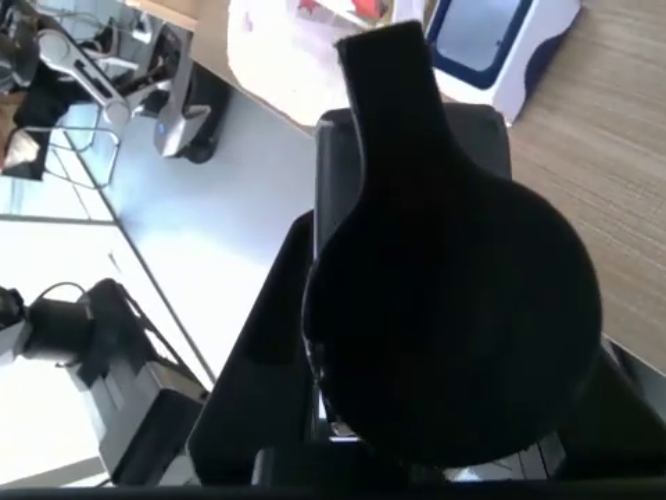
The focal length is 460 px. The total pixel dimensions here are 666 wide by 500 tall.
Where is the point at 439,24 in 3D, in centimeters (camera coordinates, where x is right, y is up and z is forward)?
(9.1, 19.3, 38.1)

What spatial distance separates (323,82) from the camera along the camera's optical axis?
510 millimetres

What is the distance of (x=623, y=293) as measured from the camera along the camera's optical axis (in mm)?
325

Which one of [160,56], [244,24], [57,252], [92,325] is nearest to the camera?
[244,24]

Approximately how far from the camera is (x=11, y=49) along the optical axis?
4.952ft

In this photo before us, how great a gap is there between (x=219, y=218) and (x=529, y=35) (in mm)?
2110

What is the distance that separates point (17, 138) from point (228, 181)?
1657 millimetres

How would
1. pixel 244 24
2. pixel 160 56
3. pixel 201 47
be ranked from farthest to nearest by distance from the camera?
pixel 160 56
pixel 201 47
pixel 244 24

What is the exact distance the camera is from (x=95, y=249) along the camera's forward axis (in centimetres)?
309.4

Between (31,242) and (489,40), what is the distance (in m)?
3.245

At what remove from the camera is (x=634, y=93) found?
327 mm

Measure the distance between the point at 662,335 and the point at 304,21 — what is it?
0.453 m

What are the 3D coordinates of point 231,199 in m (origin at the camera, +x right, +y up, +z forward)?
(-0.495, 0.249, 2.252)

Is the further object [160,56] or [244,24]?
[160,56]

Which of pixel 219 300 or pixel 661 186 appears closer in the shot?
pixel 661 186

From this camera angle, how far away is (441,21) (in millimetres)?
381

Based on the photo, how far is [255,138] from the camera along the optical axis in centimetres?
212.5

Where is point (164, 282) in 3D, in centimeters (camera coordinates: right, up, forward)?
(-98.5, -19.1, 271.6)

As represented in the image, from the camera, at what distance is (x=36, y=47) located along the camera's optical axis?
5.274 ft

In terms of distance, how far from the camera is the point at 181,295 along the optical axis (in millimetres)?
2554

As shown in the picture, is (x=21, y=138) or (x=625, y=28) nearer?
(x=625, y=28)

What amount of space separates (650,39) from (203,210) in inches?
90.71

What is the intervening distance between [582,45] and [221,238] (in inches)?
82.01
